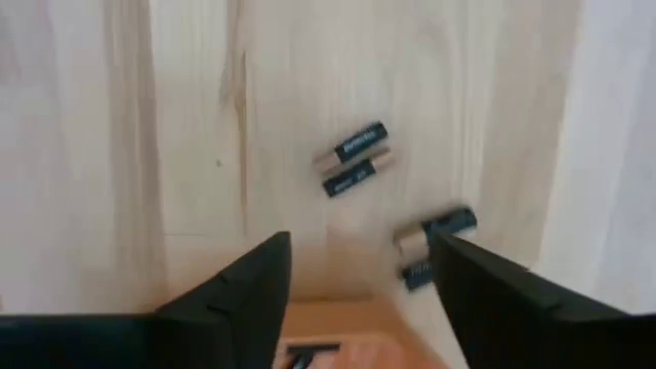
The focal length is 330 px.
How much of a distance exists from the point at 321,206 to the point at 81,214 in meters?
0.132

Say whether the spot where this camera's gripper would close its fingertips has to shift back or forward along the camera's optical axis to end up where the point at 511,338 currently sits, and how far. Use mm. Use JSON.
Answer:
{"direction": "back", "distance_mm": 44}

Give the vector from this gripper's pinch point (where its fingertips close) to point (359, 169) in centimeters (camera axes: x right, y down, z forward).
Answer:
(0.5, -2.8, 7.3)

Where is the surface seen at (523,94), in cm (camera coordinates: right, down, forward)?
(11.0, -5.3, 18.8)

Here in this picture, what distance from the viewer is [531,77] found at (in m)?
0.187

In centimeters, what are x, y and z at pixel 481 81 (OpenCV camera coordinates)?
(8.4, -5.9, 18.5)

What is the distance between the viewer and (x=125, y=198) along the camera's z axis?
7.13 inches

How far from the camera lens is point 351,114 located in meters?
0.182

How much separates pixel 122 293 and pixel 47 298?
0.135 ft

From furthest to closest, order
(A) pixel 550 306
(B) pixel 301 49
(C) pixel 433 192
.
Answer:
(C) pixel 433 192, (B) pixel 301 49, (A) pixel 550 306

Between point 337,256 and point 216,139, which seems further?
point 337,256

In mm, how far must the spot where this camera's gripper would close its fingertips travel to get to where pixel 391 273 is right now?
105

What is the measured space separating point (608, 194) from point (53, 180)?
32.3 cm

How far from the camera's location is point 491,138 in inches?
7.57

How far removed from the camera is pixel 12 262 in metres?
0.183

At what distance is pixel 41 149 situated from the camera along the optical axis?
172 mm

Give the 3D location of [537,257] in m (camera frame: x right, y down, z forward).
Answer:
(0.133, 0.045, 0.212)

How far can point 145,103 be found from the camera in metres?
0.172

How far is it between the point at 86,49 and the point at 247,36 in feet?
0.261

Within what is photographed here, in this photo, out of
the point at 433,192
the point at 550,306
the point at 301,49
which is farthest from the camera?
the point at 433,192

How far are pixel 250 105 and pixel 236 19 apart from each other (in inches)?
1.66

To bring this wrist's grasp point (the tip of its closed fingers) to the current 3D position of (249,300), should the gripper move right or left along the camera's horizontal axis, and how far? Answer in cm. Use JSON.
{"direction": "left", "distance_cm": 2.7}

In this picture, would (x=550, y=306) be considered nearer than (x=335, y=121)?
Yes

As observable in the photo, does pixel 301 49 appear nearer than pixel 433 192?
Yes

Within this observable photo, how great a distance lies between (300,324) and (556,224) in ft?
0.551

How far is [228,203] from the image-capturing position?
0.613 ft

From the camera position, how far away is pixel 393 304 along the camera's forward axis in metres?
0.209
